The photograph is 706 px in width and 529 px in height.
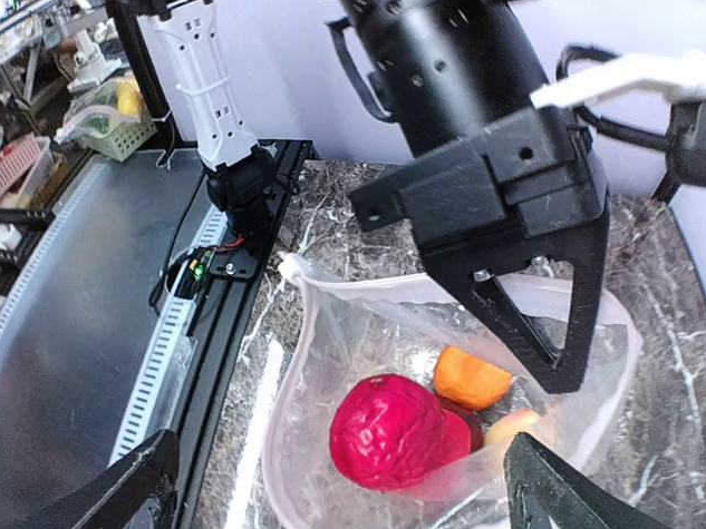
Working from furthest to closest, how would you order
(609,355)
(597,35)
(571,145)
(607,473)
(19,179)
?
1. (19,179)
2. (597,35)
3. (607,473)
4. (609,355)
5. (571,145)

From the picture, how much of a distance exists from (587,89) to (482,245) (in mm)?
57

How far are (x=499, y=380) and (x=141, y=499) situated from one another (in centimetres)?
35.2

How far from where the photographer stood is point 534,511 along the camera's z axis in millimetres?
76

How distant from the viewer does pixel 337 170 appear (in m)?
0.631

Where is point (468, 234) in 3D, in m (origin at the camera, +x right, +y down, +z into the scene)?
(0.036, -0.009, 0.115)

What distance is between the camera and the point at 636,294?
460mm

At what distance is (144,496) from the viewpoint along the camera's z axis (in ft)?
0.236

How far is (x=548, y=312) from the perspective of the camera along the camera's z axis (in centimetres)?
13.0

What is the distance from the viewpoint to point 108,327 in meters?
0.465

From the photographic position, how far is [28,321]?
472 mm

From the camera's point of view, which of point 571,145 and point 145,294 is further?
point 145,294

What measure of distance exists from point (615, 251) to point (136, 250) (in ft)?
2.504

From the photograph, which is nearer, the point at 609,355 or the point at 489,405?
the point at 609,355

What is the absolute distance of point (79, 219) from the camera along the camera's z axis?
1.973 feet

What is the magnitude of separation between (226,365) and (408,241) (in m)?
0.296

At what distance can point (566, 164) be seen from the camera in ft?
0.240

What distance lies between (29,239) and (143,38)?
459mm

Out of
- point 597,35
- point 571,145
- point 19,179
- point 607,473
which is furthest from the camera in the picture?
point 19,179

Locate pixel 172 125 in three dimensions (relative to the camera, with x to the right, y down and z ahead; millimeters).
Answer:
(-358, -279, 668)

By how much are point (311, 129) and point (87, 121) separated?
461 millimetres

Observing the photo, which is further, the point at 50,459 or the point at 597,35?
the point at 597,35

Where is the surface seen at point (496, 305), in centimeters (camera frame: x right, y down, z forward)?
(5.2, 1.5, 13.0)
